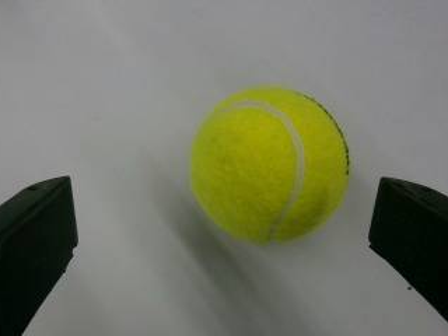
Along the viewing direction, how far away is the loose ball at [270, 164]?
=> About 10.3 cm
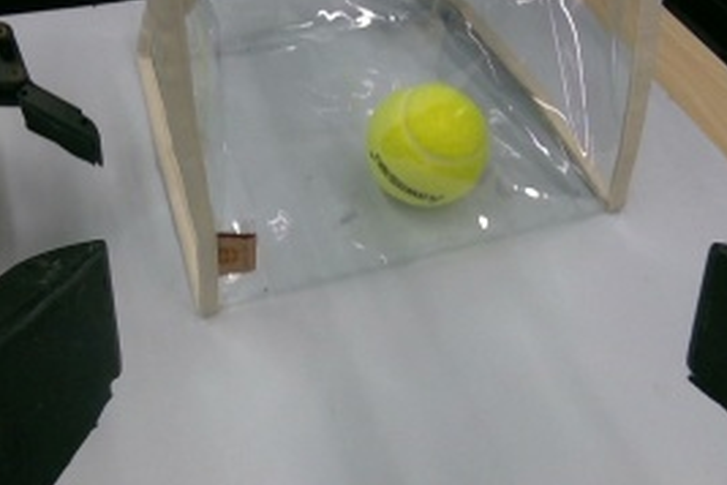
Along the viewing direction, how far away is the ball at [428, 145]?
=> About 30.0 cm
